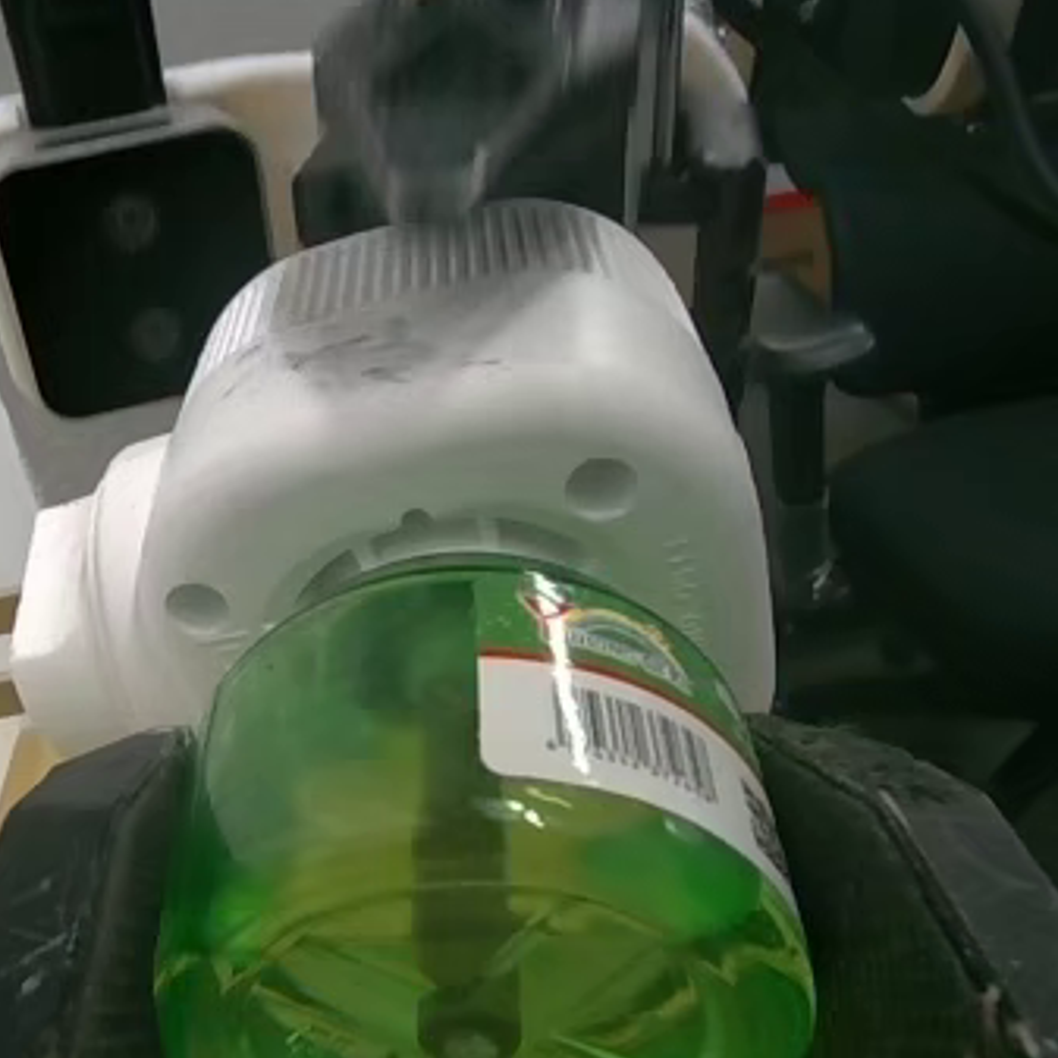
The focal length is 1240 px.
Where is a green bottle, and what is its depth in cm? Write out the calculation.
Position in the image: (481, 959)
Edges: (162, 941), (770, 827)
Size in pixels = √((770 - 162)² + (941 - 827)²) = 619 px
True size ≈ 3.9 cm
Depth = focal length × true size / size in pixels = 1240 × 3.9 / 619 = 7.8 cm
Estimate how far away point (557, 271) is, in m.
0.107
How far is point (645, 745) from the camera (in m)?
0.078
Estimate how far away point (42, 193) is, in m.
0.174
